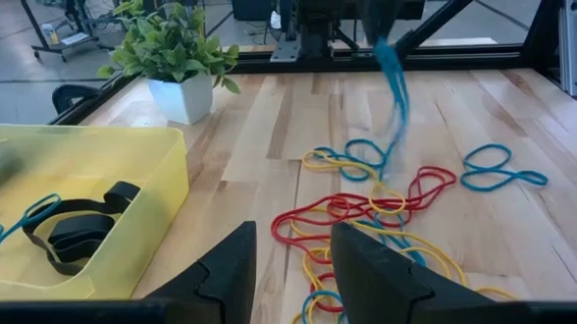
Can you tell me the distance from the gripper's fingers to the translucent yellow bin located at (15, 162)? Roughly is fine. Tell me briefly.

About 420 mm straight-line.

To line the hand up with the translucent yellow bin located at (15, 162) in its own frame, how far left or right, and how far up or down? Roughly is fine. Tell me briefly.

You'd move 317 mm left and 56 mm down.

